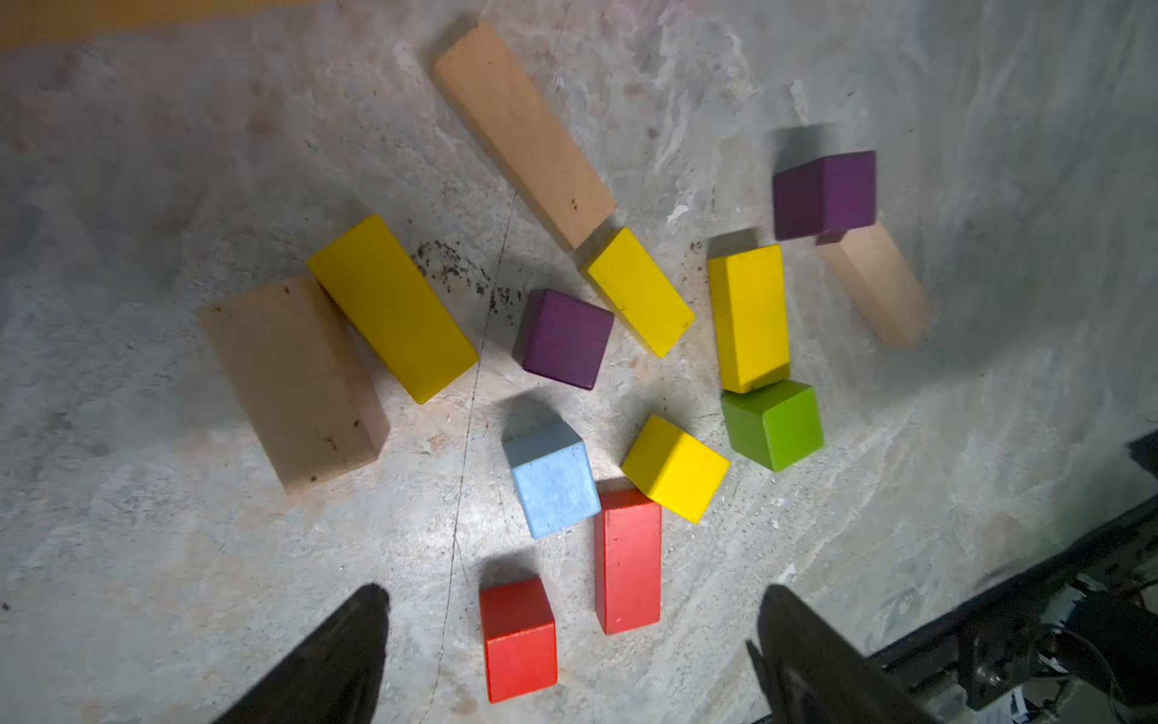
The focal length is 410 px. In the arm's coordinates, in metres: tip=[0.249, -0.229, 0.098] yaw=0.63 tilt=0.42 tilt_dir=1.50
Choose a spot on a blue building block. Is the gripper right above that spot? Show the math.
Blue building block: pixel (549, 454)
Going straight down, the gripper lands at: (526, 485)
Gap right in the image: about 0.009 m
Gap up in the image: about 0.011 m
Image right, in the arm's axes = (cos(yaw), sin(yaw)) = (cos(0.63), sin(0.63)) = (0.808, 0.589)
Image up, in the arm's axes = (-sin(yaw), cos(yaw)) = (-0.589, 0.808)
Move = gap right * image right + gap up * image up = 0.009 * (0.808, 0.589) + 0.011 * (-0.589, 0.808) = (0.001, 0.014) m
New position = tip + move = (0.249, -0.229) + (0.001, 0.014) = (0.250, -0.215) m
Distance to move = sqrt(0.001^2 + 0.014^2) = 0.014 m
Lined up (within 0.02 m)? 0.014 < 0.02, so yes
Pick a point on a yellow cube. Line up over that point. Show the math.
Yellow cube: pixel (368, 273)
Going straight down, the gripper lands at: (526, 485)
Gap right in the image: about -0.051 m
Gap up in the image: about 0.074 m
Image right, in the arm's axes = (cos(yaw), sin(yaw)) = (cos(0.63), sin(0.63)) = (0.808, 0.589)
Image up, in the arm's axes = (-sin(yaw), cos(yaw)) = (-0.589, 0.808)
Move = gap right * image right + gap up * image up = -0.051 * (0.808, 0.589) + 0.074 * (-0.589, 0.808) = (-0.085, 0.030) m
New position = tip + move = (0.249, -0.229) + (-0.085, 0.030) = (0.164, -0.199) m
Distance to move = sqrt((-0.085)^2 + 0.030^2) = 0.090 m
Already lined up (within 0.02 m)? 0.090 >= 0.02, so no
